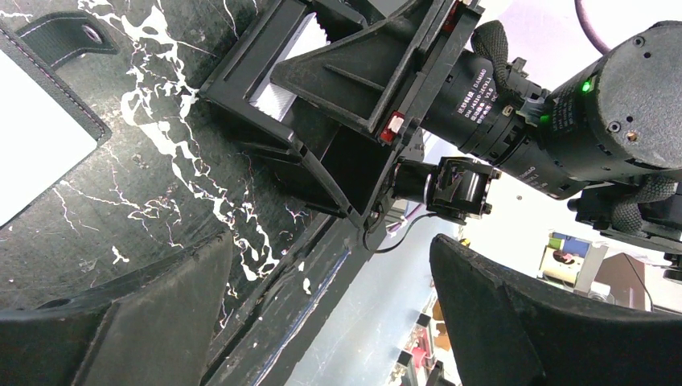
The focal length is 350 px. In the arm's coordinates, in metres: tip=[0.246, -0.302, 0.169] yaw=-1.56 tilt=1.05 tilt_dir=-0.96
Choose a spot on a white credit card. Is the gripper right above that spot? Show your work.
White credit card: at (46, 142)
Spot straight below the gripper: (142, 175)
Gap right in the image ≈ -0.049 m
Gap up in the image ≈ 0.033 m
Image right, in the arm's axes = (cos(yaw), sin(yaw)) = (cos(-1.56), sin(-1.56)) = (0.011, -1.000)
Image up, in the arm's axes = (-sin(yaw), cos(yaw)) = (1.000, 0.011)
Move = gap right × image right + gap up × image up = -0.049 × (0.011, -1.000) + 0.033 × (1.000, 0.011) = (0.032, 0.049) m
New position = tip + move = (0.246, -0.302) + (0.032, 0.049) = (0.278, -0.253) m
Distance to move = √(0.032² + 0.049²) = 0.059 m
Lined up (within 0.02 m)? 0.059 ≥ 0.02, so no
